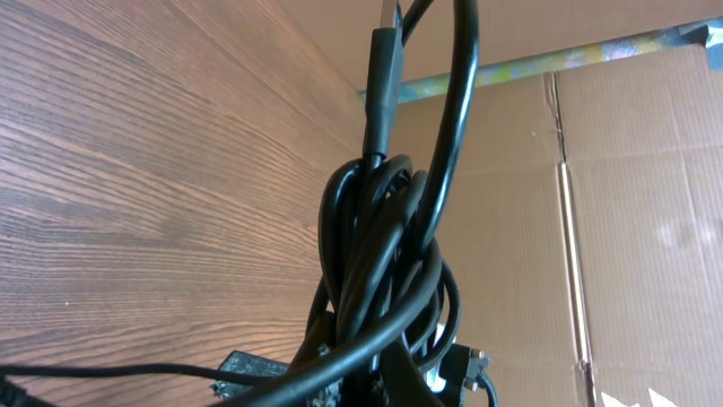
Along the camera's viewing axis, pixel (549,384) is 26.2 inches out.
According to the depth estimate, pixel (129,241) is 14.7 inches from the camera.
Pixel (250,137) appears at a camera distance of 21.8 inches.
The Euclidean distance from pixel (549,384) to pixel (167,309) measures 25.7 inches.
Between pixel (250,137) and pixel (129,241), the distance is 9.4 inches.
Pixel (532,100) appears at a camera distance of 31.5 inches.
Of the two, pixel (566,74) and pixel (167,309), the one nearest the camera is pixel (167,309).
